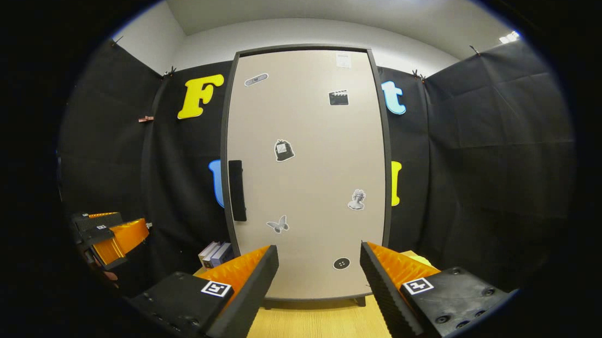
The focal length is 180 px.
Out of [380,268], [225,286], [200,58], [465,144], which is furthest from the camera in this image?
[200,58]

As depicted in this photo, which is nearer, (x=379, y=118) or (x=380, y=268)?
(x=380, y=268)

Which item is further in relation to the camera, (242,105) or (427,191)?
(427,191)

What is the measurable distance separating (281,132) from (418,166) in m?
0.86

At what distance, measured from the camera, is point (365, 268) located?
112 mm

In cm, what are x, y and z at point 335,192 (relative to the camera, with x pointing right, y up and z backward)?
(6.4, -5.0, -31.7)

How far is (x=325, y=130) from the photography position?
0.32 m

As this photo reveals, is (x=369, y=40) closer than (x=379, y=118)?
No

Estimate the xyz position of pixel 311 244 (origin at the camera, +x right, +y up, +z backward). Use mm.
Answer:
(18, -172, -319)

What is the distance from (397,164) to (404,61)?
87.1cm

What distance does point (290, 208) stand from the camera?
322mm

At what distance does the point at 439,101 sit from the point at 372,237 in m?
0.99

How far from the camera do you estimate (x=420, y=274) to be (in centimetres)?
6.6

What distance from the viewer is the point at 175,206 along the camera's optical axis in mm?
776

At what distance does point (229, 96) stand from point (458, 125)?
100.8 centimetres

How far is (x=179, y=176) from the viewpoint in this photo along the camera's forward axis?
78.3 centimetres

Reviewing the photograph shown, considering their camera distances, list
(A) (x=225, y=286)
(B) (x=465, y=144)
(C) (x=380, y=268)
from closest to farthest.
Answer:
(A) (x=225, y=286) < (C) (x=380, y=268) < (B) (x=465, y=144)

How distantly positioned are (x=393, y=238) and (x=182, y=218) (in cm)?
120.0

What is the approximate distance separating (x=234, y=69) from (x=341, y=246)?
1.671 feet

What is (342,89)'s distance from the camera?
317mm

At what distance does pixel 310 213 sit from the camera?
320 millimetres

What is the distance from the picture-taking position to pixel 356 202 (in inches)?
12.36

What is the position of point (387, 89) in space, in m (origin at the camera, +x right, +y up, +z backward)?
(0.487, 0.520, -0.820)
